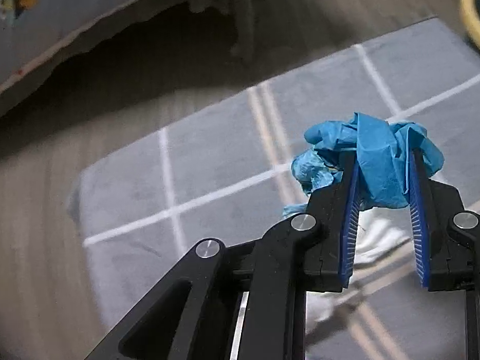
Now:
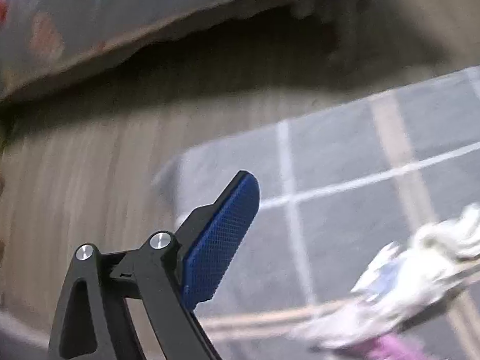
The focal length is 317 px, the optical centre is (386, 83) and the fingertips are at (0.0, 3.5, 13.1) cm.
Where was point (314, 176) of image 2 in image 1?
[196, 183]
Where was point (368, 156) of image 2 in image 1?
[249, 155]
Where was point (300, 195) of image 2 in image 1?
[183, 206]
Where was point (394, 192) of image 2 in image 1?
[276, 193]
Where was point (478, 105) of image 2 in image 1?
[368, 84]
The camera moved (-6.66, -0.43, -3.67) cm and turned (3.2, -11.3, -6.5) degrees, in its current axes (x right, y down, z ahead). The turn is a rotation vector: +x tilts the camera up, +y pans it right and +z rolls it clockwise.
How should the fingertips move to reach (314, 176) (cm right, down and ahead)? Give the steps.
In image 1: (196, 183)
Lens distortion: too large to triangulate
Depth: about 31.8 cm
Right of the camera: about -7.6 cm
Down from the camera: about 9.8 cm
Offset = (right, down, depth) - fingertips = (-7.6, 9.8, 31.8) - (0.0, 3.5, 13.1) = (-7.6, 6.3, 18.7) cm
If I closed now, would that point be between the fingertips? no
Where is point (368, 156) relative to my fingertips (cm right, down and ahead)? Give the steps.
In image 1: (249, 155)
Lens distortion: too large to triangulate
Depth: about 33.5 cm
Right of the camera = (x - centre x) * depth / focal length = (368 - 386) * 33.5 / 317 = -1.9 cm
Down from the camera = (y - centre y) * depth / focal length = (156 - 83) * 33.5 / 317 = 7.7 cm
Offset = (right, down, depth) - fingertips = (-1.9, 7.7, 33.5) - (0.0, 3.5, 13.1) = (-1.9, 4.2, 20.4) cm
If I closed now, would that point be between the fingertips? no
